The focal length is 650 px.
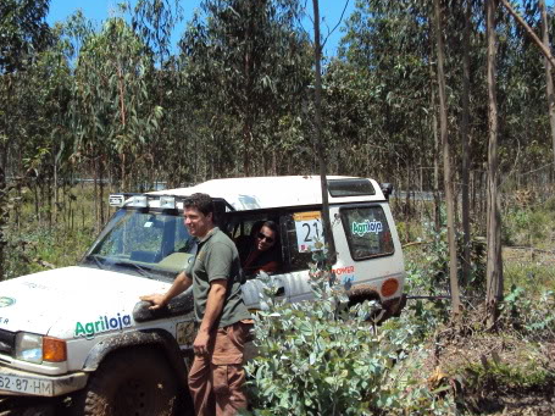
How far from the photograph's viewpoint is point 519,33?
9293 millimetres

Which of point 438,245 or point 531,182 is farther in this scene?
point 531,182

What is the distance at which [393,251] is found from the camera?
6663 mm

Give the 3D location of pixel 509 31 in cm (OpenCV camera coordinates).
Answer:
(346, -264, 996)

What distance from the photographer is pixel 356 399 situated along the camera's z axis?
4134 mm

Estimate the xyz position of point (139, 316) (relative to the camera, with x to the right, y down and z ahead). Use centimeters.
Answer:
(-97, 76, 454)

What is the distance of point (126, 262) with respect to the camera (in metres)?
5.42

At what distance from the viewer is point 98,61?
10216mm

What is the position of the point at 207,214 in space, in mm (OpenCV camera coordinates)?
(-473, 42, 4415)

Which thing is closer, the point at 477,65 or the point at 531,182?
the point at 477,65

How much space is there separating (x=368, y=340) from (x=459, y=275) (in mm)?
3262

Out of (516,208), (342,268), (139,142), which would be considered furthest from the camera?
(516,208)

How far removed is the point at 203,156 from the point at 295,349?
68.2 ft

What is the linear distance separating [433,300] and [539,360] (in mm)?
2150

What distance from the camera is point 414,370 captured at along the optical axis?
4.50 metres

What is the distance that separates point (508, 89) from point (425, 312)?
395 inches

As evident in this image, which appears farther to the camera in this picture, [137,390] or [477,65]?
[477,65]

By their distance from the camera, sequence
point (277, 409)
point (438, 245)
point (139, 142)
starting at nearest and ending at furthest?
point (277, 409) → point (438, 245) → point (139, 142)

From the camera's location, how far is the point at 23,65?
39.9 feet

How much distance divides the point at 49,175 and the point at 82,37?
5.47 m

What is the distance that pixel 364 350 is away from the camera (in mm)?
4135

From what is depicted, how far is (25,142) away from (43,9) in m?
4.26

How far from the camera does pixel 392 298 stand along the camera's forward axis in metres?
6.60
